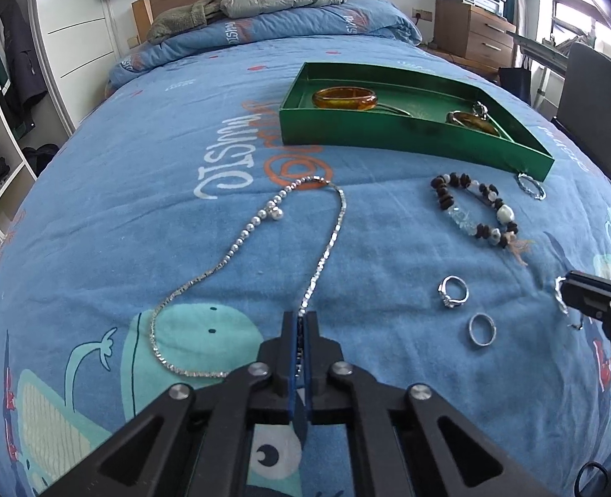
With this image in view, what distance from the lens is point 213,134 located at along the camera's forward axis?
0.813ft

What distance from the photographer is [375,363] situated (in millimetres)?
114

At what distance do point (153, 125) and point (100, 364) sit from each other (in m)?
0.338

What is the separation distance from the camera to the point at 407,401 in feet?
0.208

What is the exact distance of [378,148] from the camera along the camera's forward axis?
209 mm

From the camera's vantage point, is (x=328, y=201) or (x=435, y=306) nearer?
(x=435, y=306)

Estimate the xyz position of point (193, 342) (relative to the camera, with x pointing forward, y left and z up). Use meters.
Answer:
(0.123, 0.061, -0.051)

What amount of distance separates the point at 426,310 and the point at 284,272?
0.273 ft

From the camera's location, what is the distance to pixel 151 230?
0.557 feet

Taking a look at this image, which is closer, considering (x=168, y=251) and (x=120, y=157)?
(x=168, y=251)

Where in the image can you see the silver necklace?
(328,238)

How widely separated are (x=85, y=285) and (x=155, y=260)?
7.7cm

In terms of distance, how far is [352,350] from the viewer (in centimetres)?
11.9

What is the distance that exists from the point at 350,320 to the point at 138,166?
0.880 feet

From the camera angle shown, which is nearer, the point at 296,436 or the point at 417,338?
the point at 296,436

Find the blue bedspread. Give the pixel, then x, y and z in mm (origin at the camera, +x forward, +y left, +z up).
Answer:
(145, 204), at (189, 139, 39)

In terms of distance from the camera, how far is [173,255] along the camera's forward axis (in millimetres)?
155

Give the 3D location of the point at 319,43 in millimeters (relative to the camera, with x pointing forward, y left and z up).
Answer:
(660, -50, 693)

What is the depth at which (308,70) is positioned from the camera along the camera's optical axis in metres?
0.331
